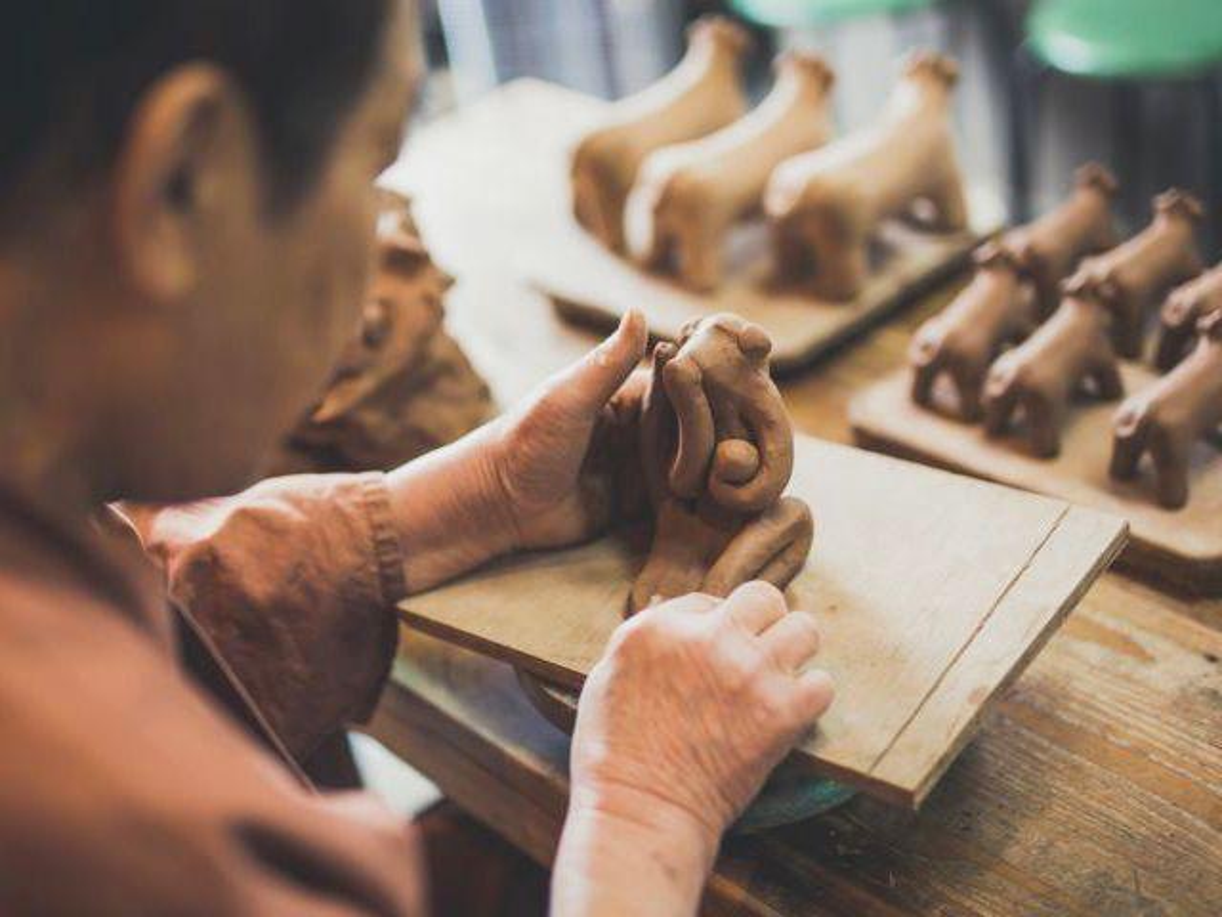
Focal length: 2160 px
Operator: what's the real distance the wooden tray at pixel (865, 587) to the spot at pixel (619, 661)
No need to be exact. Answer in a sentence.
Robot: Measured in 3D, the distance from the wooden tray at pixel (865, 587) to the spot at pixel (619, 661) is 162 mm.
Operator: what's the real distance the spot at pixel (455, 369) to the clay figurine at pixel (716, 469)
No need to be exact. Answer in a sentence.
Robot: Measured in 3D, the distance from the spot at pixel (455, 369) to the clay figurine at pixel (716, 469) is 324 mm.
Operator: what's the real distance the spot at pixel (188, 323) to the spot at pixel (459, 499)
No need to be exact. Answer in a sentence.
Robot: Measured in 3D, the distance from the spot at pixel (188, 323) to the spot at pixel (459, 499) is 390 mm.
